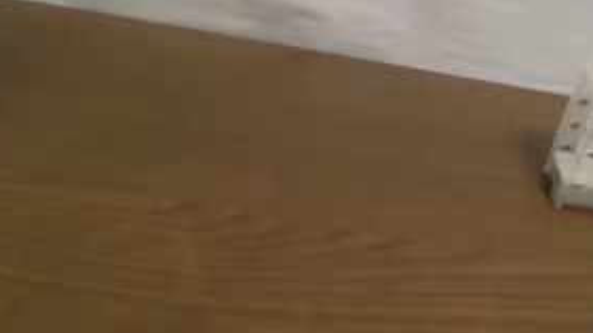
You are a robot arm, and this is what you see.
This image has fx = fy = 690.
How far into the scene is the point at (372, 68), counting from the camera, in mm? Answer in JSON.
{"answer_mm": 625}

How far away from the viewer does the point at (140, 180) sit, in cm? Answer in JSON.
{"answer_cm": 43.4}

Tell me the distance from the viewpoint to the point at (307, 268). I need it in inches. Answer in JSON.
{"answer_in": 15.1}

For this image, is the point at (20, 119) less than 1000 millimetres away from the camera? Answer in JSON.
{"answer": true}

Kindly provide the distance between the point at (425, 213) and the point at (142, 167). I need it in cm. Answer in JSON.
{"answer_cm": 18.5}

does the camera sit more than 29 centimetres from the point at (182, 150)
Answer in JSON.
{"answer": true}

